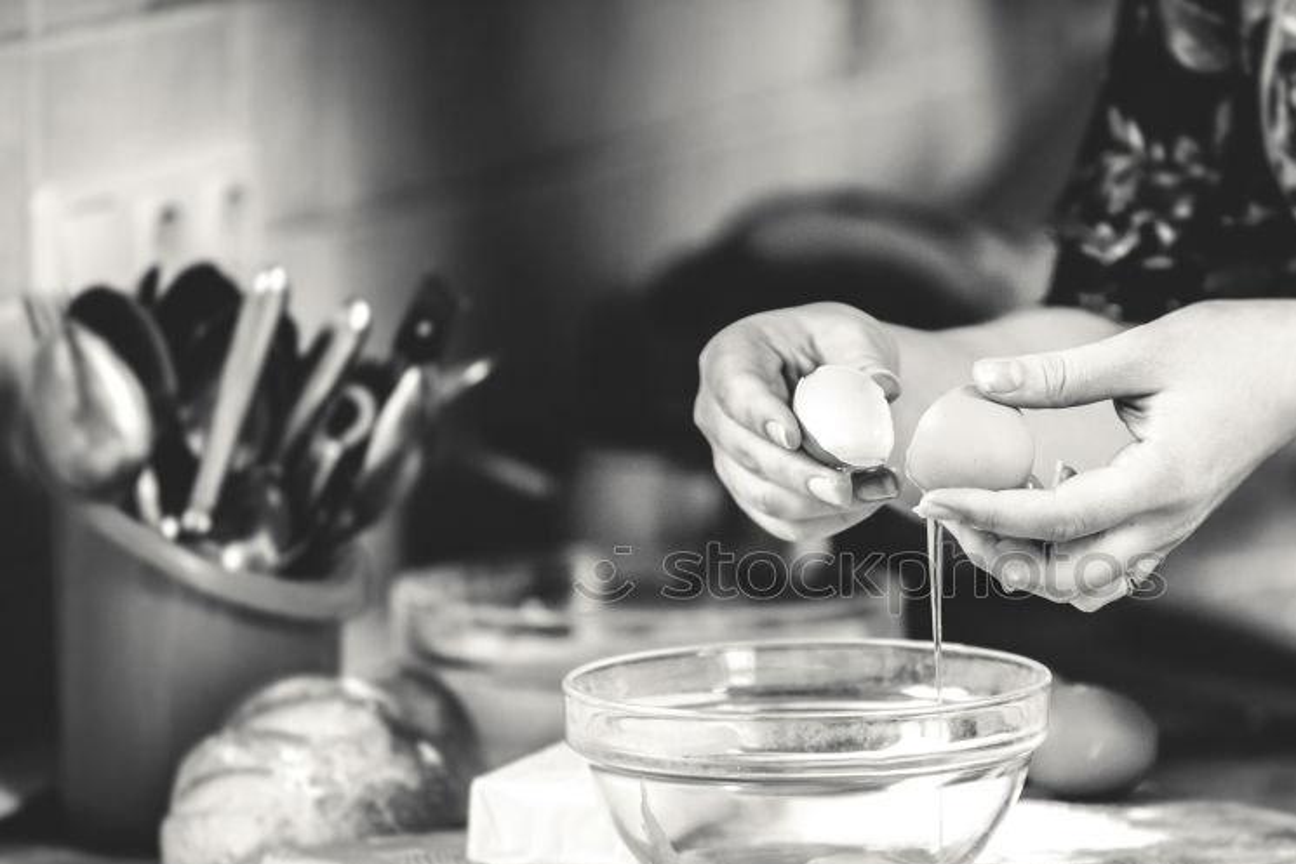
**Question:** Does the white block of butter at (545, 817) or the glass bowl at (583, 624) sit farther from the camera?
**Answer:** The glass bowl

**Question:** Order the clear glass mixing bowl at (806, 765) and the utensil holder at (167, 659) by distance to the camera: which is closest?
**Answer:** The clear glass mixing bowl

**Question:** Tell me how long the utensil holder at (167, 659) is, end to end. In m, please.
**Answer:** 0.19 meters

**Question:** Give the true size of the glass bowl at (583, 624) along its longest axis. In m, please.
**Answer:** 0.27 meters

